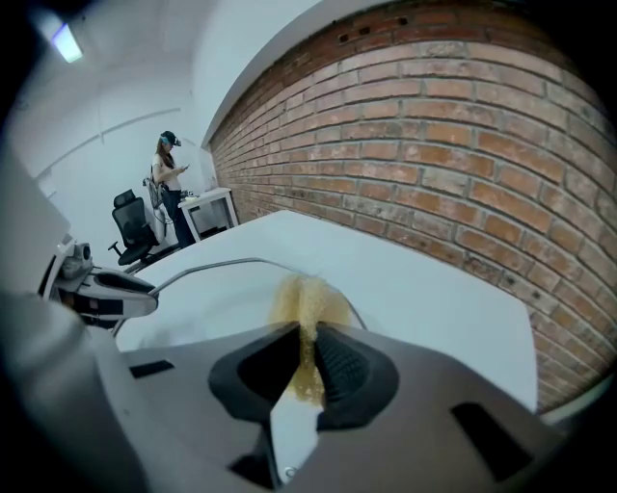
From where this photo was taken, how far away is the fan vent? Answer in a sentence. I can't see the fan vent here.
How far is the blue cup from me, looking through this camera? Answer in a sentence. I can't see the blue cup here.
distance camera the yellow sponge
Answer in a sentence. The estimated depth of the yellow sponge from the camera is 113 millimeters.
